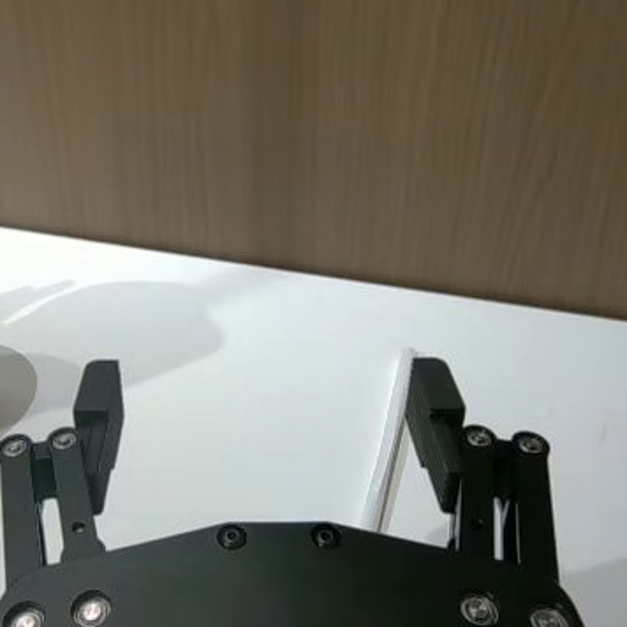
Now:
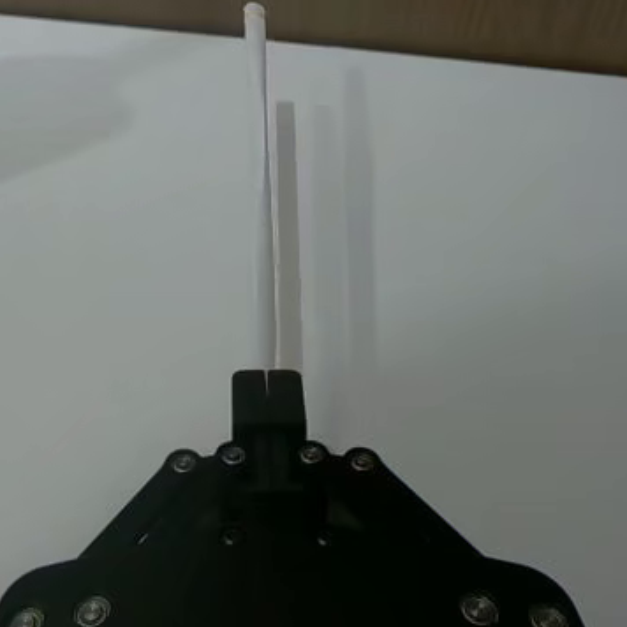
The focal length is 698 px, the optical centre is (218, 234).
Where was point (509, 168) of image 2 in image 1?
[539, 401]
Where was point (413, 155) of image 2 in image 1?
[457, 386]
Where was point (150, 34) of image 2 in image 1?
[235, 267]
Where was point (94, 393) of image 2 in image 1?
hidden
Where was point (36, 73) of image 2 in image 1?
[143, 296]
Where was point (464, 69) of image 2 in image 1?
[498, 311]
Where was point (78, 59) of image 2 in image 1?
[177, 286]
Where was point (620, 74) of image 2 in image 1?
out of view
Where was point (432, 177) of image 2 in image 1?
[474, 406]
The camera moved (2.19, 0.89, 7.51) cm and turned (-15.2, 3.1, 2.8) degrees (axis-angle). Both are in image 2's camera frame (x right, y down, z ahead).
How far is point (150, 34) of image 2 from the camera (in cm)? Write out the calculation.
In image 1: (235, 267)
Lens distortion: small
With the camera's turn undone = (235, 267) rotated by (15.2, -3.1, -2.8) degrees = (194, 79)
Parallax in y = 79 - 34 = 45 px
Pixels from centre = 79 - 234 = -155 px
Depth = (focal length × move down - pixels from centre × move ahead) / parallax = (698 × 0.89 - (-155) × 7.51) / 45 = (621.22 - (-1164.05)) / 45 = 1785.27 / 45 = 39.7 cm
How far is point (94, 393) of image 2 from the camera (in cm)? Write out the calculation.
In image 1: hidden, so can't triangulate
Depth ≈ 21.0 cm
